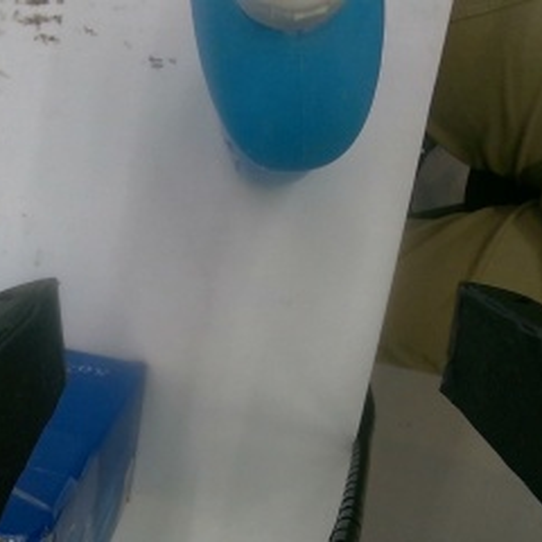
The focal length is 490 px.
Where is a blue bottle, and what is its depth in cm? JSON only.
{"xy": [290, 50], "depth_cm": 12.1}
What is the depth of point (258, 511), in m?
0.325
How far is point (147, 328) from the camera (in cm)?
31.4
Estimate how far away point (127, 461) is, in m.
0.296
